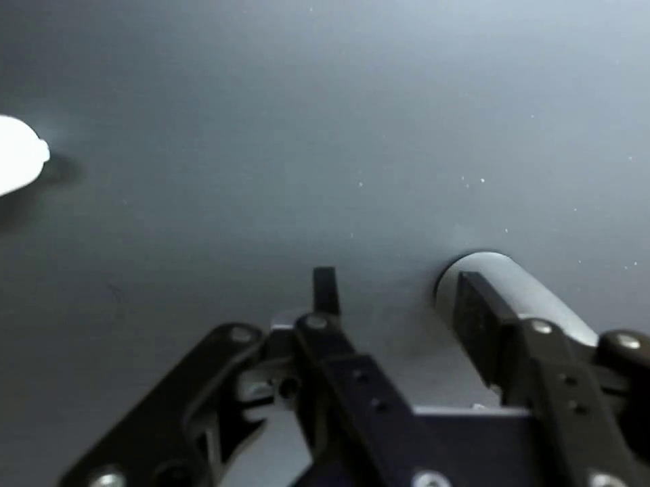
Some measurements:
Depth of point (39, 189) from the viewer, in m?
Roughly 0.491 meters.
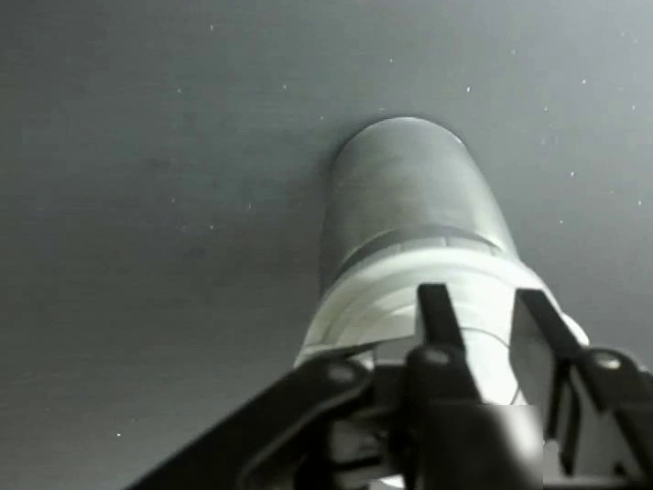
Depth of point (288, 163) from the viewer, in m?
Roughly 0.435 meters.
